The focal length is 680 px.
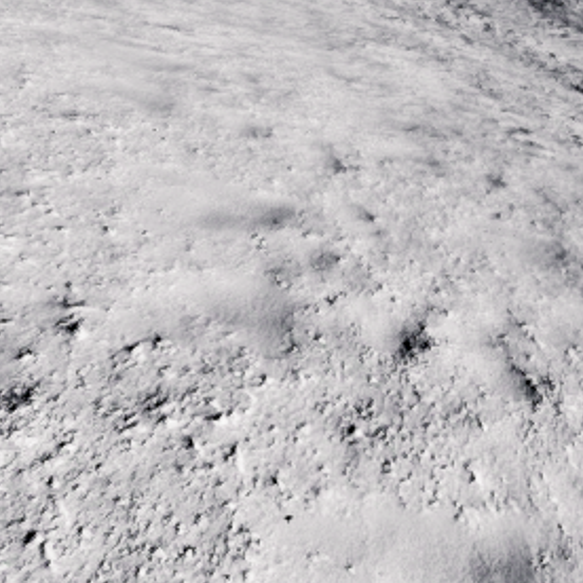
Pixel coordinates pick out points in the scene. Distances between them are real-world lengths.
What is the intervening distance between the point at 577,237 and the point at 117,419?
779 cm

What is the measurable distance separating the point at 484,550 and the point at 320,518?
3.39 ft

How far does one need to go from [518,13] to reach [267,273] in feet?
187

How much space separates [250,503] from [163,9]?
10716 millimetres

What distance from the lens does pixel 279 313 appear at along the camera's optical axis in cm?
534

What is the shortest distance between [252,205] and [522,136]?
9.83 metres

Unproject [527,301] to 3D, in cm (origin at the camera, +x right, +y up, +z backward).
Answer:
(258, -10, -706)

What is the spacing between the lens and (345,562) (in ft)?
11.7

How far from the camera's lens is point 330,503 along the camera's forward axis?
3.88 m

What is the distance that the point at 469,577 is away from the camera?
3724mm

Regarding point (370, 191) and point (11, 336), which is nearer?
point (11, 336)

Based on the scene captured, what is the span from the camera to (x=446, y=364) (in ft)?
18.0

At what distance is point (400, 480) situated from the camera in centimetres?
420

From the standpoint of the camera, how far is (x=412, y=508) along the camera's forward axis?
404 cm

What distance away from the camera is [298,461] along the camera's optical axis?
4083mm

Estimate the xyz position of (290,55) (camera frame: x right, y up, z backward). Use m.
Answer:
(0.06, 4.51, -12.93)

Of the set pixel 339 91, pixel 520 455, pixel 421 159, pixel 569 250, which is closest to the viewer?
pixel 520 455

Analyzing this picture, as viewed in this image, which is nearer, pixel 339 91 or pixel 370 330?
pixel 370 330

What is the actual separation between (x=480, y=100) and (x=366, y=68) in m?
3.73

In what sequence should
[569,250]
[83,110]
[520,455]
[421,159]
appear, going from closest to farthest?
[520,455] < [83,110] < [569,250] < [421,159]

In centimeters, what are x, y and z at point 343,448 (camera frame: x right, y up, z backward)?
(35, -99, -428)

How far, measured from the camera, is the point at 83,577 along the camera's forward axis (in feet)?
10.3

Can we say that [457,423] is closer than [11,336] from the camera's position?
No
